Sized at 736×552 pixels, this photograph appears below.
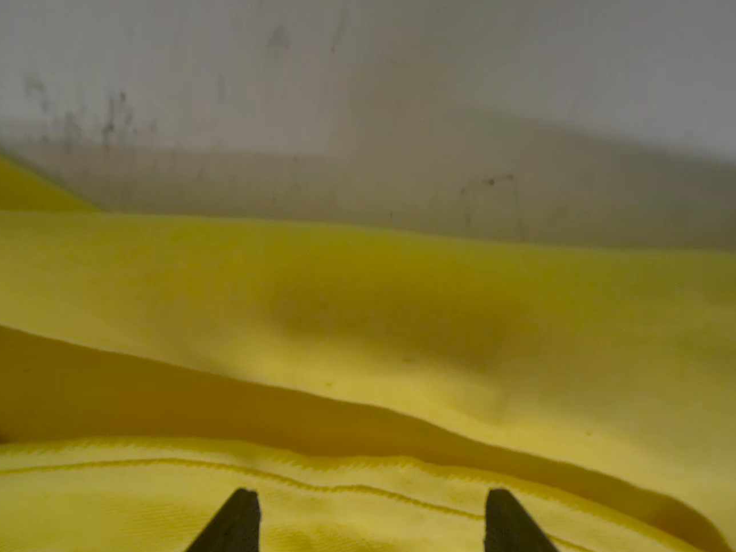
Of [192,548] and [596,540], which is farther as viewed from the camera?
[596,540]

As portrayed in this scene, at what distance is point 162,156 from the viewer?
0.090 metres

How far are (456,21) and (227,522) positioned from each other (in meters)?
0.104

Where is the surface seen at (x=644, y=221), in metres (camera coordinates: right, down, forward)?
(0.064, -0.011, 0.088)

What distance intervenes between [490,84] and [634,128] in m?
0.032

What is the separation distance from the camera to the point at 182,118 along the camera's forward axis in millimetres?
86

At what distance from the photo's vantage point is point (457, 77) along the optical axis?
0.260 feet

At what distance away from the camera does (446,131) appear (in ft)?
0.273

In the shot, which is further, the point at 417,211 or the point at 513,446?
the point at 513,446

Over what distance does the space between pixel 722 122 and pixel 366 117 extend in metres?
0.073

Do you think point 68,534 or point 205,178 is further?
point 68,534

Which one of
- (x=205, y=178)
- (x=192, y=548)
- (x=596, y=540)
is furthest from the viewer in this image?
(x=596, y=540)

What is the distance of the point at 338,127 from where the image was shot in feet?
0.278

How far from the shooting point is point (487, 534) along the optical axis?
0.090 meters

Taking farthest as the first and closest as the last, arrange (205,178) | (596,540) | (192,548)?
(596,540) > (205,178) > (192,548)

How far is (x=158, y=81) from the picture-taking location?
8.4cm

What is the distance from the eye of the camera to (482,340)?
0.287 feet

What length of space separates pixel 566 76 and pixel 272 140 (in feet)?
0.205

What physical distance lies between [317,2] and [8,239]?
0.077 metres

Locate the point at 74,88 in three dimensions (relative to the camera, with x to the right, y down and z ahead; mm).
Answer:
(-64, -38, 85)

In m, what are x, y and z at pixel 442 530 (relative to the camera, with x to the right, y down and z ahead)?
(0.024, 0.076, 0.118)

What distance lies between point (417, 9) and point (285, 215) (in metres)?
0.049

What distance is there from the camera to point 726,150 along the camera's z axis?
8.1 centimetres
